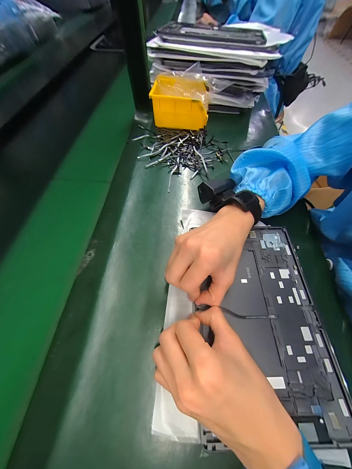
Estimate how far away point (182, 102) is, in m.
0.355
